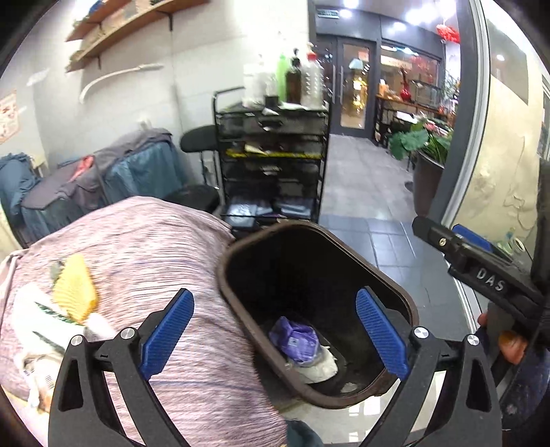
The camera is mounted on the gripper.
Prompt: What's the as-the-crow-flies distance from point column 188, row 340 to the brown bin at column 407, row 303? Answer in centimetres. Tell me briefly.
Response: Best guess: 29.3 centimetres.

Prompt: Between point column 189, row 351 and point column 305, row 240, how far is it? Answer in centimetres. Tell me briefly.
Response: Straight line: 29.0 centimetres.

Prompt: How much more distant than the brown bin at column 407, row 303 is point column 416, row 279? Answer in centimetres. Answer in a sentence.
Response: Point column 416, row 279 sits 78.4 centimetres further back.

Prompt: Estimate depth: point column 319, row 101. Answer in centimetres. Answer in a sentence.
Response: Point column 319, row 101 sits about 53.3 centimetres away.

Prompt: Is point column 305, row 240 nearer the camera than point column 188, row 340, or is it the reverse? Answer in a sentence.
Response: Point column 188, row 340 is closer to the camera.

